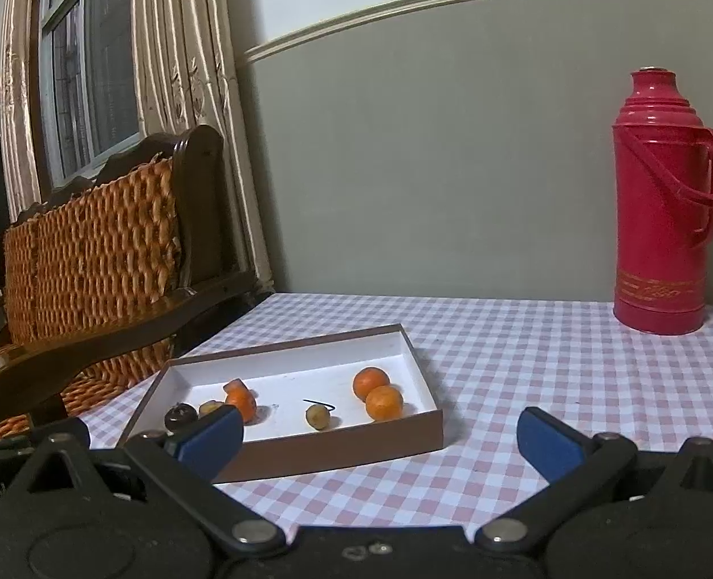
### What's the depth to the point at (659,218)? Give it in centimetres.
44.1 cm.

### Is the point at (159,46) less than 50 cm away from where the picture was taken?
No.

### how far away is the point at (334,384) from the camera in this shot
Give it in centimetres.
51.5 cm.

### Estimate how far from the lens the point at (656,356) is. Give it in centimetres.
43.2 cm.

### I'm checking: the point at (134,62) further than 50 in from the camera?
No.

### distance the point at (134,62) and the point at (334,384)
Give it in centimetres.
95.9 cm.

